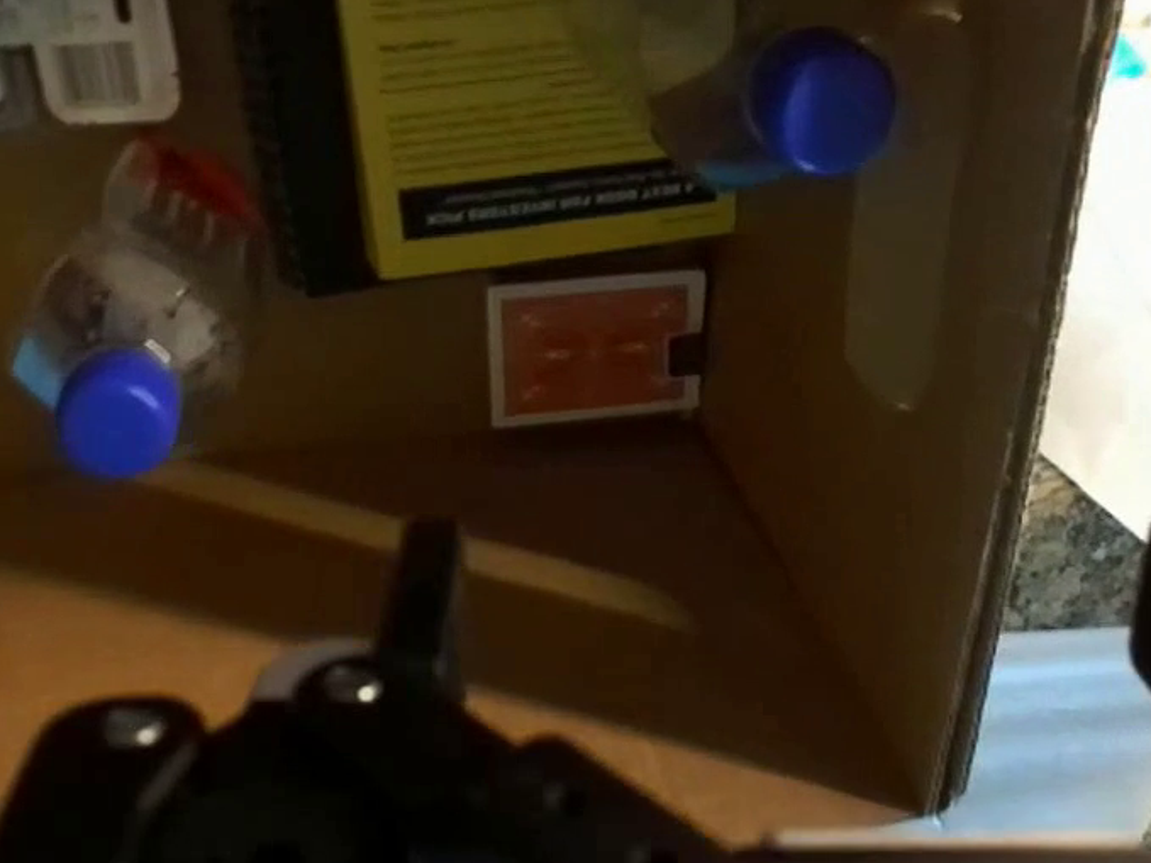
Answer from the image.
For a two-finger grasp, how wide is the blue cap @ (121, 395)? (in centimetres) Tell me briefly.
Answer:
My estimate is 3.0 centimeters.
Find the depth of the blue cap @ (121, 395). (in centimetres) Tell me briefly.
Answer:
32.1 centimeters.
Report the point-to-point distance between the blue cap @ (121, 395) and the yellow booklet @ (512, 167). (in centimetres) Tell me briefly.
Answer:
Around 18.8 centimeters.
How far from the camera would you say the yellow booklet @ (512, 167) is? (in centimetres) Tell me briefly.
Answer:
That's 45.7 centimeters.
